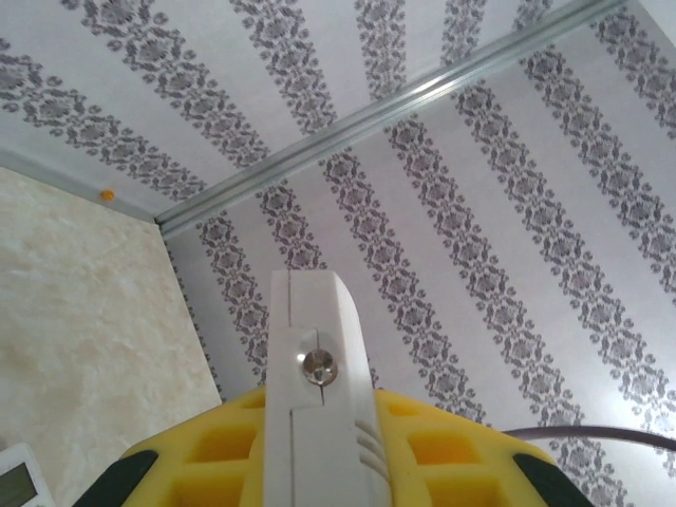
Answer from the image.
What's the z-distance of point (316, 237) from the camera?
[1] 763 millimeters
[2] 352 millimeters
1
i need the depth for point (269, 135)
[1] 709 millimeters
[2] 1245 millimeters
1
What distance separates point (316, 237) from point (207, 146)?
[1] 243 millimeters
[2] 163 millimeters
1
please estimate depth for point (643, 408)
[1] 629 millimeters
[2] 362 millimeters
1
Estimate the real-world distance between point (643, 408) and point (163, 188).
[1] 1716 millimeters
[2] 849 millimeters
2
